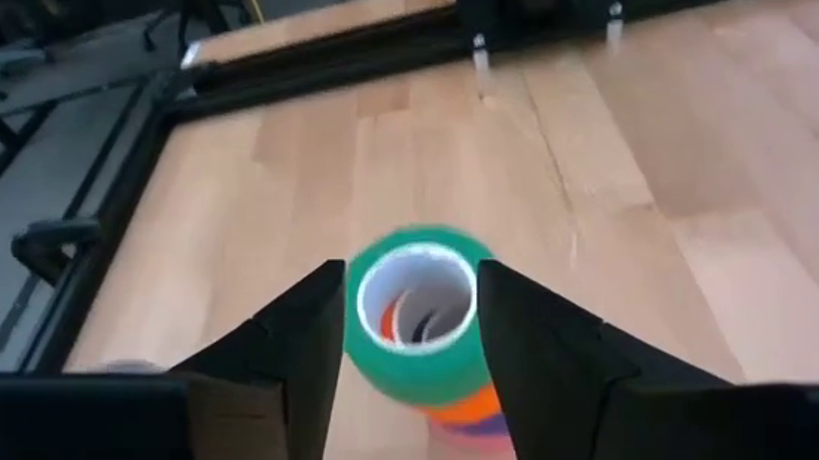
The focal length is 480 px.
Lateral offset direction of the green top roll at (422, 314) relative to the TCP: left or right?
right
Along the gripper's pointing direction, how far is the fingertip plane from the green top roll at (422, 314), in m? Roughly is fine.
0.06 meters
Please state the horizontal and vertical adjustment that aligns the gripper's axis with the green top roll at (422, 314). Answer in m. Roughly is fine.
right: 0.01 meters; down: 0.05 meters
